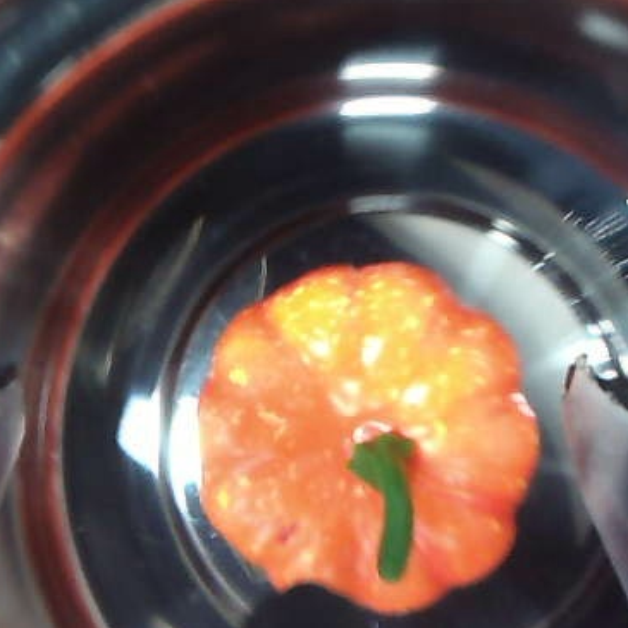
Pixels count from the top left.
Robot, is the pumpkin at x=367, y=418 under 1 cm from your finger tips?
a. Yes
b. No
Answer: b. No
